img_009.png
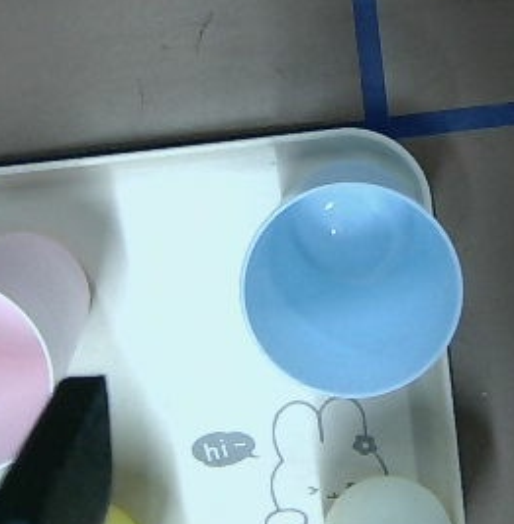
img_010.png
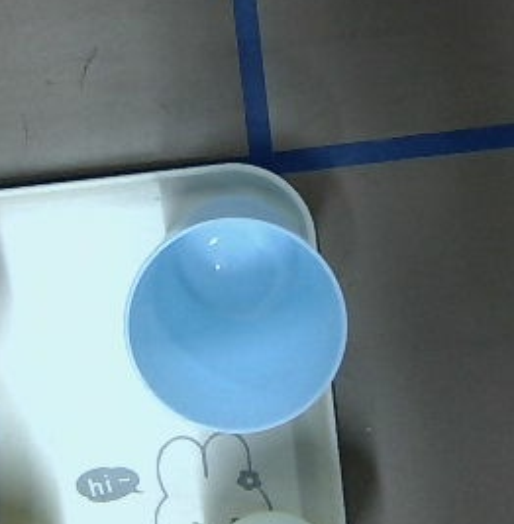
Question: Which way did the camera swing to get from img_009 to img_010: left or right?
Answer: right

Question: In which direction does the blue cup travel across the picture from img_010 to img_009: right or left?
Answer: right

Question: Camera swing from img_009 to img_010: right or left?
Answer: right

